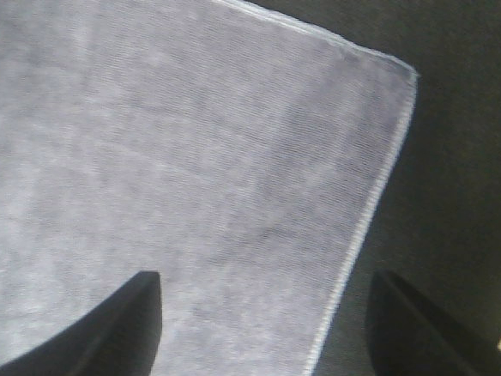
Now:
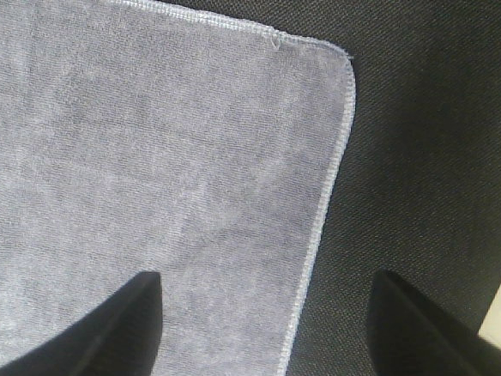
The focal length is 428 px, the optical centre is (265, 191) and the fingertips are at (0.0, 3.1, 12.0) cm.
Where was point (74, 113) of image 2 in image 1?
[131, 97]
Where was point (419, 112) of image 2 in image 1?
[465, 133]
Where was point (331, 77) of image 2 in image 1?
[389, 91]
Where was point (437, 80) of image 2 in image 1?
[485, 104]
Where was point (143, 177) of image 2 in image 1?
[194, 168]
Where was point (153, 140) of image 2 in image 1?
[208, 133]
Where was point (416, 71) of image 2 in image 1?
[466, 94]
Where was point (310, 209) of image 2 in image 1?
[354, 216]
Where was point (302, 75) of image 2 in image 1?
[362, 86]
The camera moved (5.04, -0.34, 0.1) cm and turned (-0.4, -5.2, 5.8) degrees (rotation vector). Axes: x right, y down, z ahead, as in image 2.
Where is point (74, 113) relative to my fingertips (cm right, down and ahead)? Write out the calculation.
In image 1: (131, 97)
Lens distortion: small
With the camera's turn undone = (131, 97) rotated by (0.4, 5.2, -5.8) degrees = (164, 108)
Shift in x = 164 - 74 = 90 px
Pixels from centre = 164 - 265 = -101 px
Depth = (focal length * move right - pixels from centre * move ahead) / shift = (428 * 5.04 - (-101) * 0.1) / 90 = (2157.12 - (-10.1)) / 90 = 2167.22 / 90 = 24.1 cm
Right of the camera ~ -10.6 cm
Down from the camera ~ -4.3 cm
Offset = (right, down, depth) - fingertips = (-10.6, -4.3, 24.1) - (0.0, 3.1, 12.0) = (-10.6, -7.4, 12.1) cm
Would the fingertips close on that exact spot? no
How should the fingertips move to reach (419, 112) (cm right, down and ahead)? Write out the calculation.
In image 1: (465, 133)
Lens distortion: small
With the camera's turn undone = (465, 133) rotated by (0.4, 5.2, -5.8) degrees = (507, 104)
Shift in x = 507 - 419 = 88 px
Pixels from centre = 507 - 265 = 242 px
Depth = (focal length * move right - pixels from centre * move ahead) / shift = (428 * 5.04 - 242 * 0.1) / 88 = (2157.12 - 24.2) / 88 = 2132.92 / 88 = 24.2 cm
Right of the camera = (x - centre x) * depth / focal length = (419 - 265) * 24.2 / 428 = 8.7 cm
Down from the camera = (y - centre y) * depth / focal length = (112 - 191) * 24.2 / 428 = -4.5 cm
Offset = (right, down, depth) - fingertips = (8.7, -4.5, 24.2) - (0.0, 3.1, 12.0) = (8.7, -7.6, 12.2) cm
Would the fingertips close on that exact spot? no
